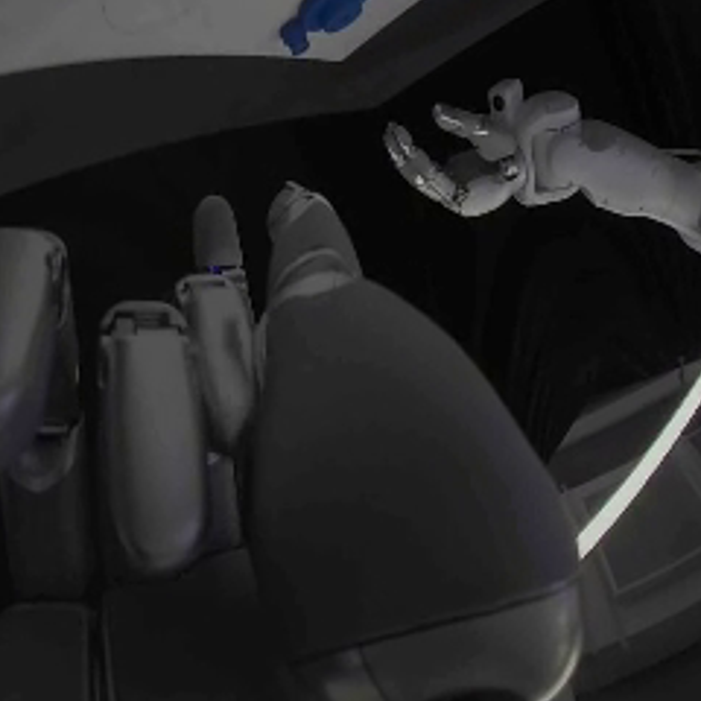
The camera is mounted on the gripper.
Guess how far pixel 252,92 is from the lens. Roughly 36 centimetres
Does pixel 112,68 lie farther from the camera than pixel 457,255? No
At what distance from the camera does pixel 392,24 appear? Roughly 38 centimetres
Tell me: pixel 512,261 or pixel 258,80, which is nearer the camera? Pixel 258,80
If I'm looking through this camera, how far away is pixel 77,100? Roughly 19 centimetres
